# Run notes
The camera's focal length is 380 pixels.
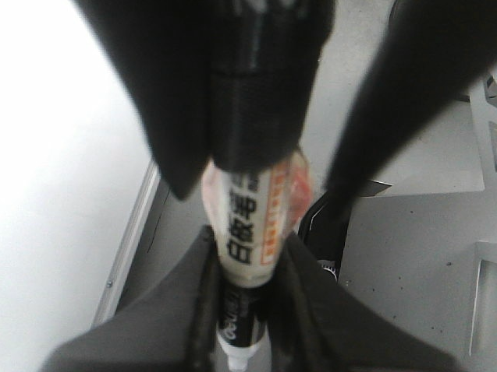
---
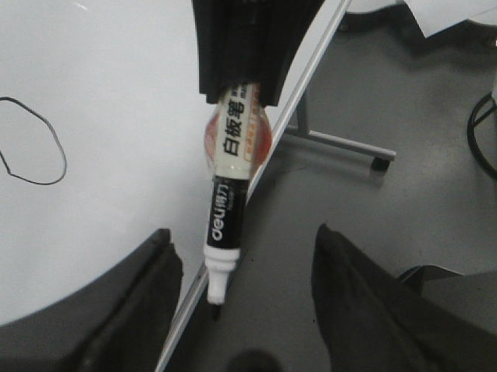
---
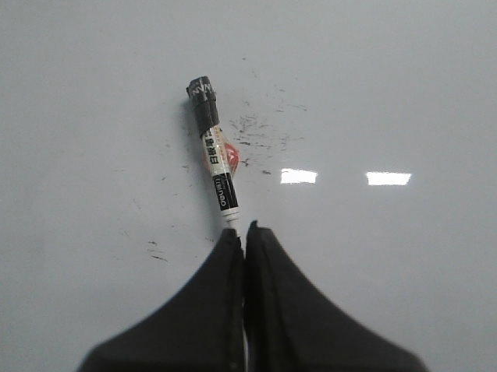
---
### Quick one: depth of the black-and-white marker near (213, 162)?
11.7 inches.

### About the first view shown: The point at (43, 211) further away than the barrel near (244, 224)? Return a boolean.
True

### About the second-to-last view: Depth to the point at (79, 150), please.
14.1 inches.

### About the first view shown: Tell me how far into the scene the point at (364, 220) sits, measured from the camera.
31.1 inches.

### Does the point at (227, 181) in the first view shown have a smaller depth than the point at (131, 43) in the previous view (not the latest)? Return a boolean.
True

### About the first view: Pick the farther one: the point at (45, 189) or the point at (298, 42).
The point at (45, 189).

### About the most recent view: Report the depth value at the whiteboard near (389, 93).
13.0 inches.

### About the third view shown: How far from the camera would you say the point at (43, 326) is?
12.7 inches.

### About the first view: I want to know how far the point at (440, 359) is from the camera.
2.5 inches.

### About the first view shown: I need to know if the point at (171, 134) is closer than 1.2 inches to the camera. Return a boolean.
False

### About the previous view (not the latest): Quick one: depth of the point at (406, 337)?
2.6 inches.

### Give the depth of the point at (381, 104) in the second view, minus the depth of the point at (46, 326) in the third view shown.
47.7 inches.

